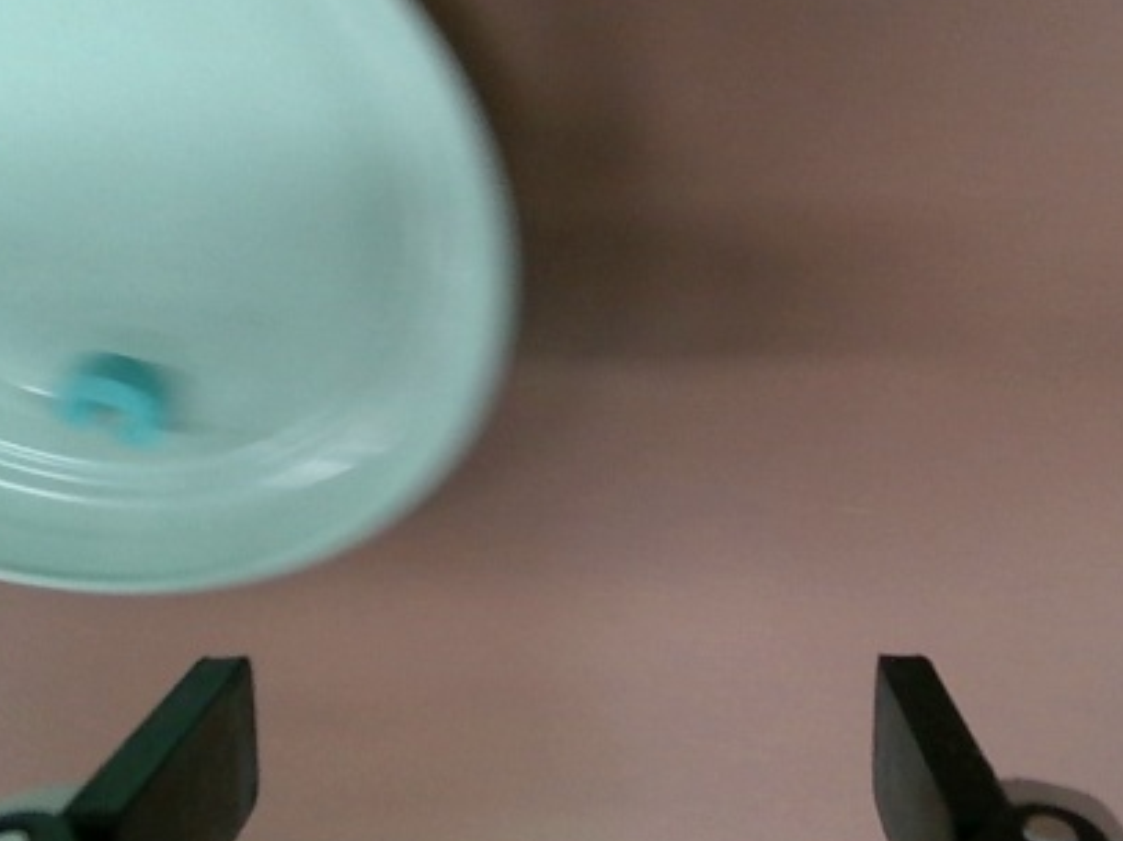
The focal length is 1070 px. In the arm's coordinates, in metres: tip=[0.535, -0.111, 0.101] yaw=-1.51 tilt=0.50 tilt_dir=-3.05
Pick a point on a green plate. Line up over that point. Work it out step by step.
Green plate: at (75, 128)
Spot straight below the gripper: (581, 293)
Offset right in the picture ≈ -0.103 m
Offset up in the picture ≈ 0.047 m
Picture right, in the arm's axes = (cos(yaw), sin(yaw)) = (cos(-1.51), sin(-1.51)) = (0.061, -0.998)
Picture up, in the arm's axes = (-sin(yaw), cos(yaw)) = (0.998, 0.061)
Move = offset right * picture right + offset up * picture up = -0.103 * (0.061, -0.998) + 0.047 * (0.998, 0.061) = (0.041, 0.106) m
Goal = tip + move = (0.535, -0.111) + (0.041, 0.106) = (0.576, -0.005) m
Length of the move = sqrt(0.041^2 + 0.106^2) = 0.114 m
Lined up before the move (within 0.02 m)? 0.114 >= 0.02, so no
